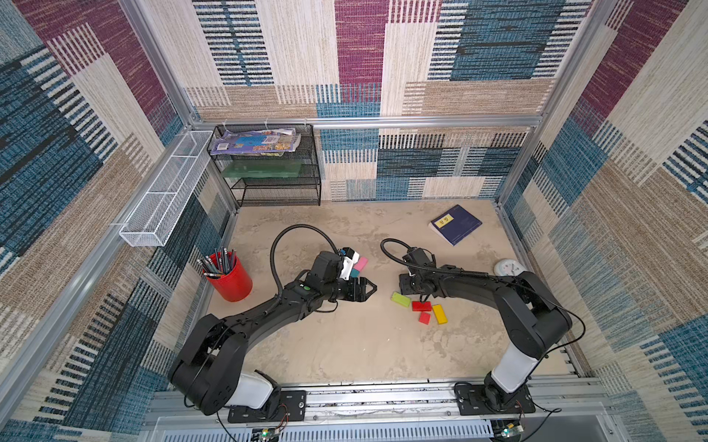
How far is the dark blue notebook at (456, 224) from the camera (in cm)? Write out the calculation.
Opposite edges: (445, 211), (466, 236)
True size ~ 13.3 cm
Size in the image = sqrt((466 - 445)**2 + (236 - 211)**2) = 33 px
Focal length ~ 280 px
Depth = focal length * true size / size in the image = 280 * 13.3 / 33 = 112.8 cm
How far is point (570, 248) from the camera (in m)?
0.884
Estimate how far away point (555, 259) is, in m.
0.948
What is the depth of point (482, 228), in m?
1.136
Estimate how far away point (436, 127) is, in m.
1.016
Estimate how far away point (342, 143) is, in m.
1.052
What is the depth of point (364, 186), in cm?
121.5
